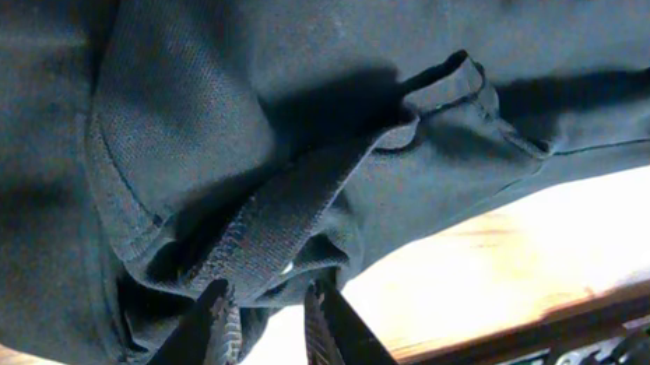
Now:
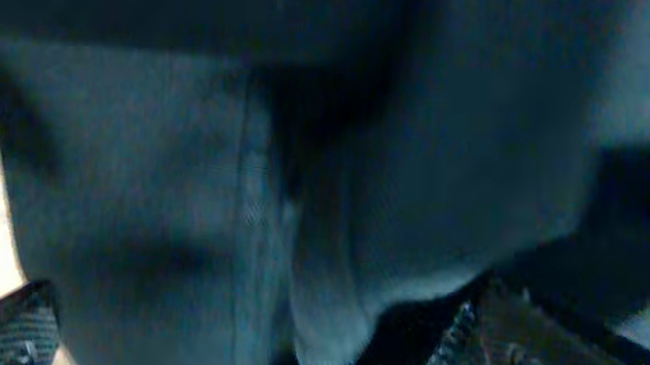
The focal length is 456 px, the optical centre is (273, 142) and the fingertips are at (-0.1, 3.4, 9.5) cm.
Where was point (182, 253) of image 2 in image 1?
[37, 191]
